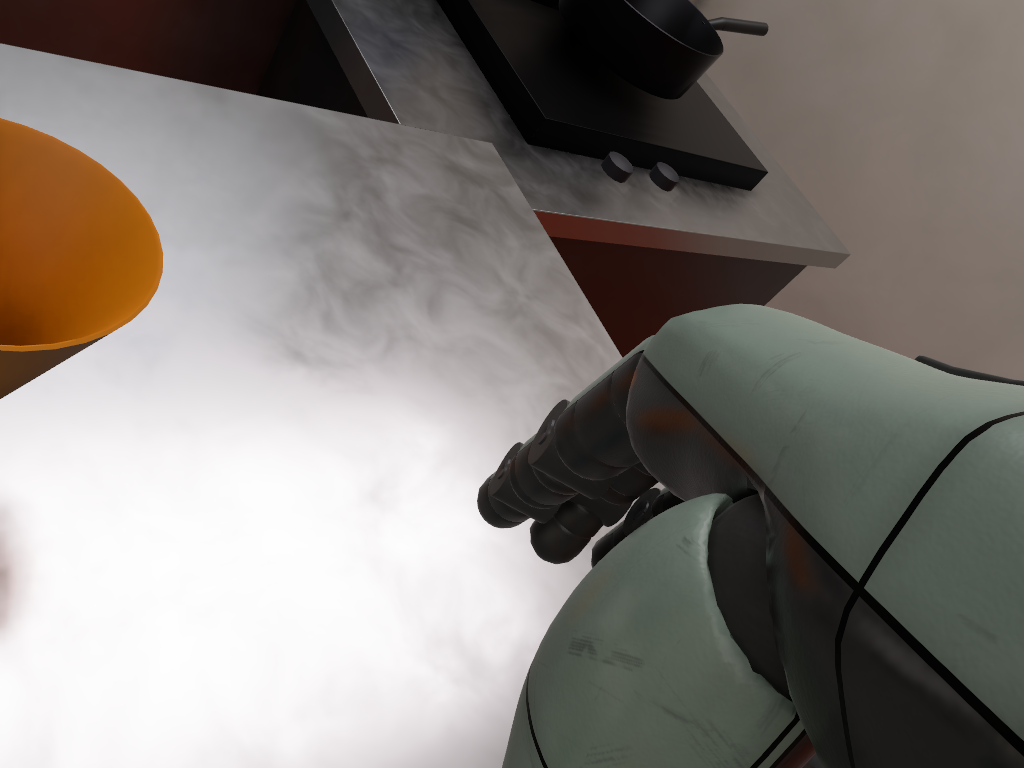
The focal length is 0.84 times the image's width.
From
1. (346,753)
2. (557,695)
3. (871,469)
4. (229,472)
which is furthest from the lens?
(229,472)

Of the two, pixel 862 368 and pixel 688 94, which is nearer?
pixel 862 368

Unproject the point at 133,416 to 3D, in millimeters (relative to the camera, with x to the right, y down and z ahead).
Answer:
(-196, 17, 449)

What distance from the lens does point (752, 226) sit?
55.67 inches

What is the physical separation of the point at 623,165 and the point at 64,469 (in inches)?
33.87

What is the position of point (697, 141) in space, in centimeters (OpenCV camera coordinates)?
(29.7, -38.8, 138.6)

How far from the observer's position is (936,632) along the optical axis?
6.1 cm

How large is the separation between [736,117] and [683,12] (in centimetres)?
36.6

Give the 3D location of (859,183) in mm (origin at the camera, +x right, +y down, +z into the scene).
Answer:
(1034, -596, 2576)

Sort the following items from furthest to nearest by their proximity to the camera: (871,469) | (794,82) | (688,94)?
(794,82) → (688,94) → (871,469)

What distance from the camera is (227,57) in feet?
4.106

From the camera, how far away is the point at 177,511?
1.409 ft

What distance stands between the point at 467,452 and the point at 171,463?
190 mm

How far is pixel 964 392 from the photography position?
0.256 feet

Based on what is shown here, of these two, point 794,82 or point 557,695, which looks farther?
point 794,82

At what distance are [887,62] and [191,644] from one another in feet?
8.719

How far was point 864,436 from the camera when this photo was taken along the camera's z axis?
3.06 inches

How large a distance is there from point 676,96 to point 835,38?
158.3 cm

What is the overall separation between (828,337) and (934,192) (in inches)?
103.57

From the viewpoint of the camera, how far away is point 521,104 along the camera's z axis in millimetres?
1155

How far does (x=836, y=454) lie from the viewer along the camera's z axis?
79mm

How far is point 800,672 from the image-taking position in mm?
74

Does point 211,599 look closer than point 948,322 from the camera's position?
Yes
